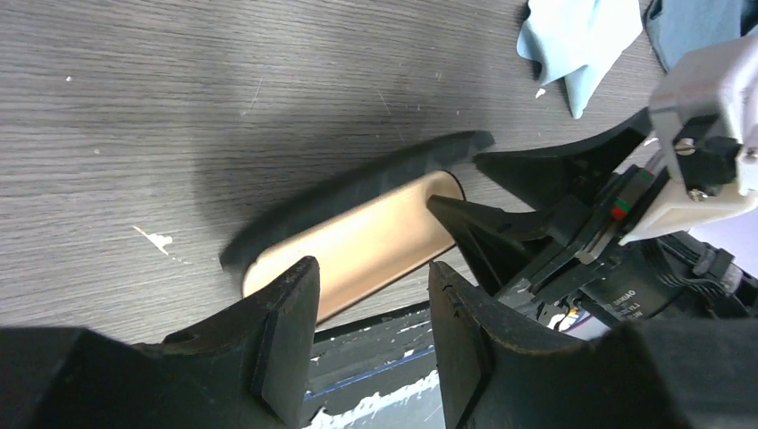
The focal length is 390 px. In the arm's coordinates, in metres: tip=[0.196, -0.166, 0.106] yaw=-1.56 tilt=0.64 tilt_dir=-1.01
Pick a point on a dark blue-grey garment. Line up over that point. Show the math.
Dark blue-grey garment: pixel (687, 24)
Where the gripper would land: (283, 174)
Offset right in the image ≈ 0.390 m
Offset up in the image ≈ 0.058 m
Image right, in the arm's axes = (cos(yaw), sin(yaw)) = (cos(-1.56), sin(-1.56)) = (0.011, -1.000)
Image up, in the arm's axes = (-sin(yaw), cos(yaw)) = (1.000, 0.011)
Move = offset right × image right + offset up × image up = 0.390 × (0.011, -1.000) + 0.058 × (1.000, 0.011) = (0.062, -0.389) m
Target = tip + move = (0.196, -0.166) + (0.062, -0.389) = (0.258, -0.555) m
Length of the move = √(0.062² + (-0.389)²) = 0.394 m
Already lined up (within 0.02 m)? 0.394 ≥ 0.02, so no
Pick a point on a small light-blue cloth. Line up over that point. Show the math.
Small light-blue cloth: pixel (577, 33)
Where the gripper would land: (283, 174)
Offset right in the image ≈ 0.214 m
Offset up in the image ≈ 0.062 m
Image right, in the arm's axes = (cos(yaw), sin(yaw)) = (cos(-1.56), sin(-1.56)) = (0.011, -1.000)
Image up, in the arm's axes = (-sin(yaw), cos(yaw)) = (1.000, 0.011)
Move = offset right × image right + offset up × image up = 0.214 × (0.011, -1.000) + 0.062 × (1.000, 0.011) = (0.064, -0.213) m
Target = tip + move = (0.196, -0.166) + (0.064, -0.213) = (0.260, -0.379) m
Length of the move = √(0.064² + (-0.213)²) = 0.222 m
Already lined up (within 0.02 m)? 0.222 ≥ 0.02, so no
